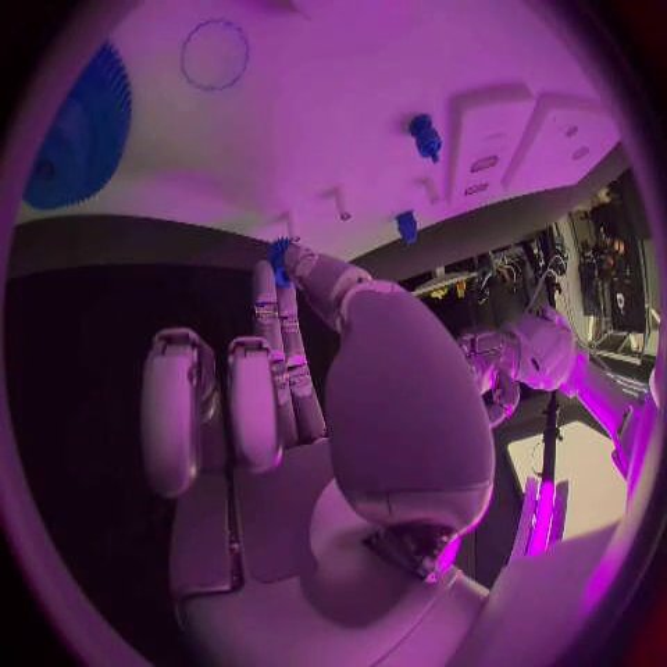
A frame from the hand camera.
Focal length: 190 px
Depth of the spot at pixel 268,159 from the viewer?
~8.1 centimeters

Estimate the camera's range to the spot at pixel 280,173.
~9.3 centimeters

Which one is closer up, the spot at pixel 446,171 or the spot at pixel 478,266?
The spot at pixel 446,171

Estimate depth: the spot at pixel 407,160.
~10.1 centimeters

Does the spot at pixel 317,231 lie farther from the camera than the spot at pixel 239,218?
Yes

